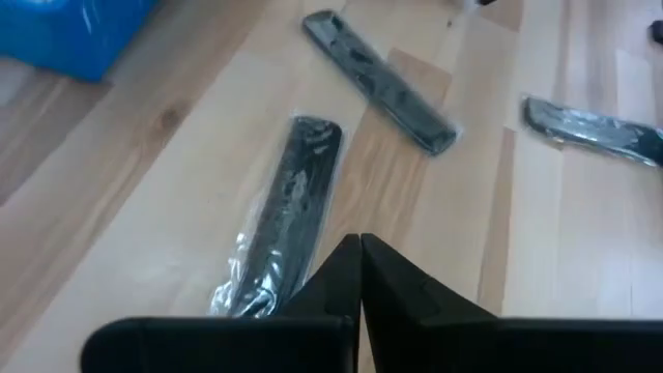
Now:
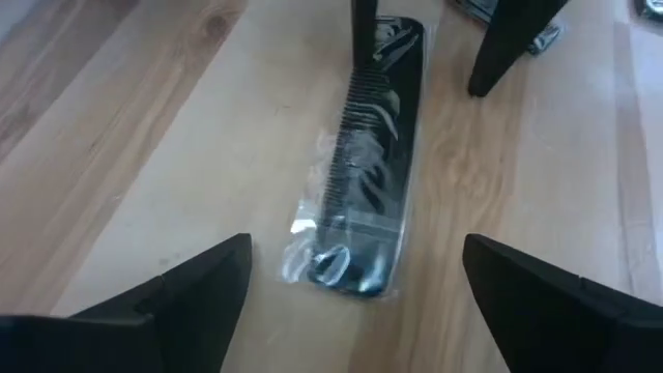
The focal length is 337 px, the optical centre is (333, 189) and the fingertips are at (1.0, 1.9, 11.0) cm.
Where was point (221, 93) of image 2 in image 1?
[167, 184]
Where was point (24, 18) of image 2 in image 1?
[8, 102]
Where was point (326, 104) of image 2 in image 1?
[253, 196]
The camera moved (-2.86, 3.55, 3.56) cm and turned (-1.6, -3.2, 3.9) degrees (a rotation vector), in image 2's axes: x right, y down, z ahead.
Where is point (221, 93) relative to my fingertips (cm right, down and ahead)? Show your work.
Match in image 1: (167, 184)
Lens distortion: small
Without the rotation = (167, 184) rotated by (1.6, 3.2, -3.9) degrees = (189, 185)
Shift in y = 185 - 93 = 92 px
Pixels from centre = 185 - 189 = -4 px
Depth = (focal length * move down - pixels from centre * move ahead) / shift = (337 * 3.55 - (-4) * 3.56) / 92 = (1196.35 - (-14.24)) / 92 = 1210.59 / 92 = 13.2 cm
Right of the camera = (x - centre x) * depth / focal length = (221 - 333) * 13.2 / 337 = -4.4 cm
Down from the camera = (y - centre y) * depth / focal length = (93 - 189) * 13.2 / 337 = -3.8 cm
Offset = (right, down, depth) - fingertips = (-4.4, -3.8, 13.2) - (1.0, 1.9, 11.0) = (-5.4, -5.7, 2.2) cm
Would closing now pinch that exact spot? no
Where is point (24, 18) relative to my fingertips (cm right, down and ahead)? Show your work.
Match in image 1: (8, 102)
Lens distortion: small
Without the rotation = (8, 102) rotated by (1.6, 3.2, -3.9) degrees = (35, 117)
Shift in y = 117 - 18 = 99 px
Pixels from centre = 117 - 189 = -72 px
Depth = (focal length * move down - pixels from centre * move ahead) / shift = (337 * 3.55 - (-72) * 3.56) / 99 = (1196.35 - (-256.32)) / 99 = 1452.67 / 99 = 14.7 cm
Right of the camera ≈ -13.6 cm
Down from the camera ≈ -7.6 cm
Offset = (right, down, depth) - fingertips = (-13.6, -7.6, 14.7) - (1.0, 1.9, 11.0) = (-14.6, -9.5, 3.7) cm
Would closing now pinch that exact spot? no
